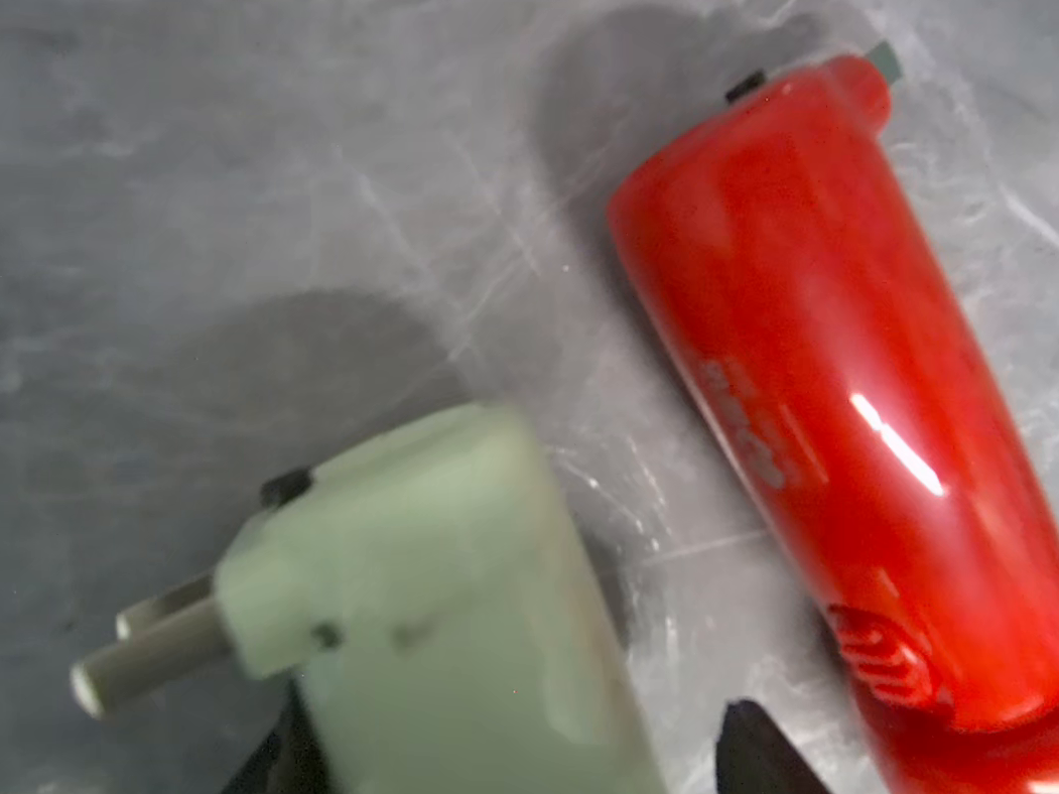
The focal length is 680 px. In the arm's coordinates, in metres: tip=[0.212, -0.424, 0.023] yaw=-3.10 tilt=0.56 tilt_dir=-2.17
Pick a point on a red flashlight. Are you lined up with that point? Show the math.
Red flashlight: pixel (1048, 766)
Going straight down, the gripper lands at: (537, 734)
Error right in the picture: about 0.061 m
Error up in the picture: about -0.002 m
Picture right, in the arm's axes = (cos(yaw), sin(yaw)) = (cos(-3.10), sin(-3.10)) = (-0.999, -0.042)
Picture up, in the arm's axes = (-sin(yaw), cos(yaw)) = (0.042, -0.999)
Move = error right * picture right + error up * picture up = 0.061 * (-0.999, -0.042) + (-0.002) * (0.042, -0.999) = (-0.061, -0.001) m
Target = tip + move = (0.212, -0.424) + (-0.061, -0.001) = (0.151, -0.425) m
Length of the move = sqrt((-0.061)^2 + (-0.001)^2) = 0.061 m
Lined up (within 0.02 m)? 0.061 >= 0.02, so no
